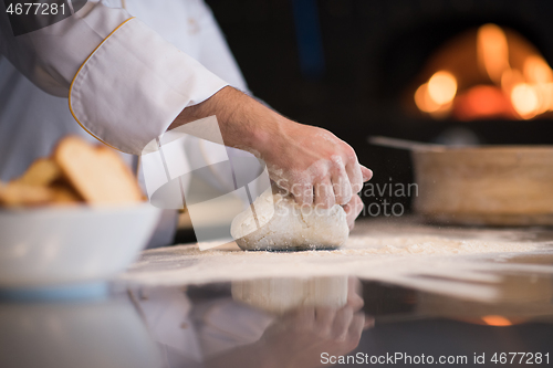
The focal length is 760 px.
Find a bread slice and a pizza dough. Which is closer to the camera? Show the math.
Bread slice: at (96, 172), depth: about 70.3 cm
Pizza dough: at (289, 225), depth: about 107.8 cm
Comparison: 70.3 < 107.8
Answer: bread slice
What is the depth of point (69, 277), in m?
0.715
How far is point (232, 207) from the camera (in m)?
1.135
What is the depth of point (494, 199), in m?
1.419
